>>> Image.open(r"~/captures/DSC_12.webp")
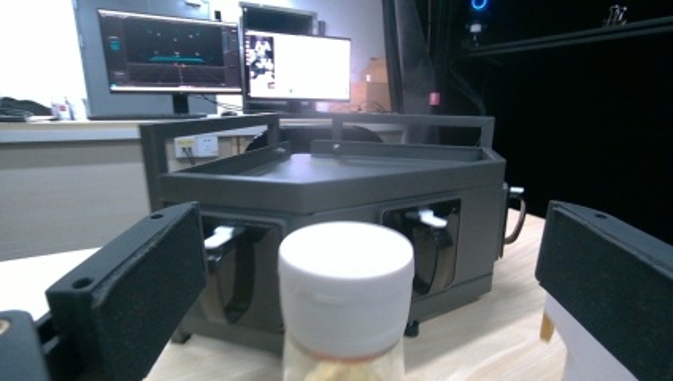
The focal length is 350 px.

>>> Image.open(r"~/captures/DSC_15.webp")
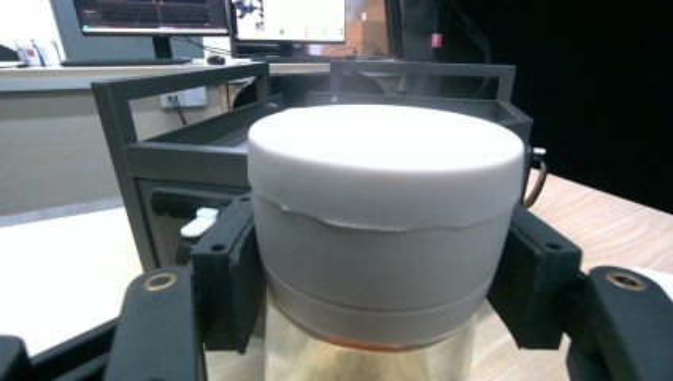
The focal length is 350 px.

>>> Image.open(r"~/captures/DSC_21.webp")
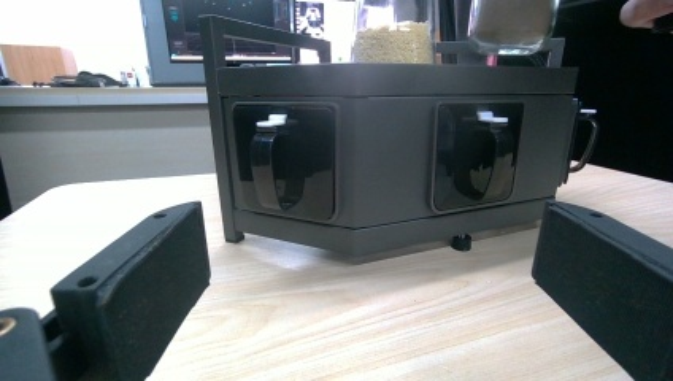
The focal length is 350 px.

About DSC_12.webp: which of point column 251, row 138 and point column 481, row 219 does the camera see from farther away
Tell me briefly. Point column 251, row 138, by depth.
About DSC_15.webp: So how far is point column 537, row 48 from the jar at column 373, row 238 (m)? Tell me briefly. Straight line: 1.57 metres.
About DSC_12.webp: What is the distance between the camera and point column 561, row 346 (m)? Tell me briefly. Estimated at 0.30 metres.
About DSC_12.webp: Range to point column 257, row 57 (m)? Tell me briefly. Estimated at 1.85 metres.
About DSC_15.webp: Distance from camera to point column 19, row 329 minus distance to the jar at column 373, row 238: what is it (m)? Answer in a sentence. It's 0.24 metres farther away.
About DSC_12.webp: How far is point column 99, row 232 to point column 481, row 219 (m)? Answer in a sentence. It's about 1.59 metres.
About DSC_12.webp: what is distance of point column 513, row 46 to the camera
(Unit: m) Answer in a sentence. Point column 513, row 46 sits about 1.34 metres away.
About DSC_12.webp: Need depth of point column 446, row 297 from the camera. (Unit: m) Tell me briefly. Approximately 0.34 metres.
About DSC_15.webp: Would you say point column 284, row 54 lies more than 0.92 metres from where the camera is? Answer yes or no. Yes
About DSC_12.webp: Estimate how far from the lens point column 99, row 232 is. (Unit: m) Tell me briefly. Looks like 1.43 metres.
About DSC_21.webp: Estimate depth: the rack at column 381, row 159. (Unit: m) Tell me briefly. Roughly 0.27 metres.
